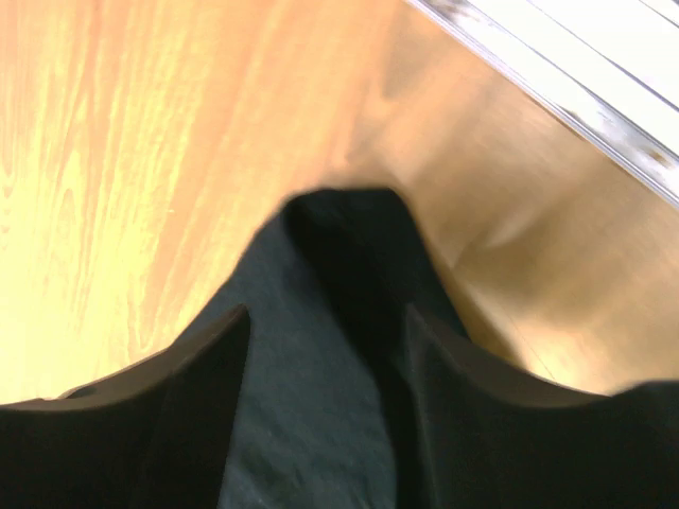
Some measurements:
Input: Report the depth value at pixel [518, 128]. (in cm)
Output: 13.4 centimetres
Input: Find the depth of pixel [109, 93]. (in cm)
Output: 23.1 centimetres
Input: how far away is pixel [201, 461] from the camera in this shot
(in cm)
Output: 9.6 centimetres
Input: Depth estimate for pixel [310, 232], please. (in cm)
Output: 18.7 centimetres
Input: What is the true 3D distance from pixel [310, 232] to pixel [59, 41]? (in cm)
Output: 19.5 centimetres
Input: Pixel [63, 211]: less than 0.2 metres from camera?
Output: no
